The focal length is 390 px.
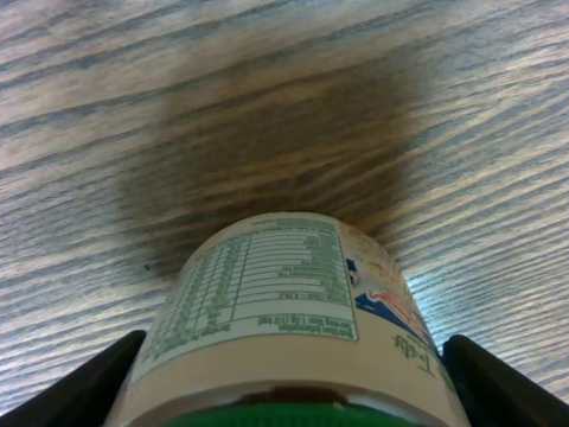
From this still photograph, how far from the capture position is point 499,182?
3.89 inches

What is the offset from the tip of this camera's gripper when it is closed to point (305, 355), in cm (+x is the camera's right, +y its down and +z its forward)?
(-0.3, -1.2, -3.5)

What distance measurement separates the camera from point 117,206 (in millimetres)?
104

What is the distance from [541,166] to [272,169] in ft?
0.232

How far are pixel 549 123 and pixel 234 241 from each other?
8.4 centimetres

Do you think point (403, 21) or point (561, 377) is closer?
point (403, 21)

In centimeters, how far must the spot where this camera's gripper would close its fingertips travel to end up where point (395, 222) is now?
4.1

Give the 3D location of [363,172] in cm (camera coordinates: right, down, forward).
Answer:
(2.1, -1.1, 9.9)

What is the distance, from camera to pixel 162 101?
93mm

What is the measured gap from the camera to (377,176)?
0.099m

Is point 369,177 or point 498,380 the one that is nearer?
point 498,380

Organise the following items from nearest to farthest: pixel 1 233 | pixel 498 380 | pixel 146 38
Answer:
pixel 498 380 → pixel 146 38 → pixel 1 233

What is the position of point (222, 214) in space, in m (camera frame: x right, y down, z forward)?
(-0.016, 0.000, 0.104)

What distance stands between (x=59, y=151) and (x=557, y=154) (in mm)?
127

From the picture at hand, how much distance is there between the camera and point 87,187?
0.102 meters

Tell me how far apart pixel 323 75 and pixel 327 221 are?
0.036 meters

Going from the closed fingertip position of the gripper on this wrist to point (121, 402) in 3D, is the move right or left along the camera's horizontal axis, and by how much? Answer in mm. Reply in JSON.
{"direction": "left", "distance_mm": 33}

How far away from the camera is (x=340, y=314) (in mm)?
68

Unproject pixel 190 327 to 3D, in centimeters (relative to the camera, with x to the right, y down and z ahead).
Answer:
(-1.7, 2.1, 7.1)

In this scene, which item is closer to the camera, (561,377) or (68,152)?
(68,152)

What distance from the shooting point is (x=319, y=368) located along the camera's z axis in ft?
0.190

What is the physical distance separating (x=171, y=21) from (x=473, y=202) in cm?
8.7

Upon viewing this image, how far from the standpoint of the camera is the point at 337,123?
9.4cm

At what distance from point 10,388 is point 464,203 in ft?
0.504

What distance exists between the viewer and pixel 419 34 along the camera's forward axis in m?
0.085

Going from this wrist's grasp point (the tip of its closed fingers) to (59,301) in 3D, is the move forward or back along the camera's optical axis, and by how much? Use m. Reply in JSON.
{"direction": "forward", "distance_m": 0.022}

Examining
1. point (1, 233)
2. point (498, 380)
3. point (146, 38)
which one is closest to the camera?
point (498, 380)
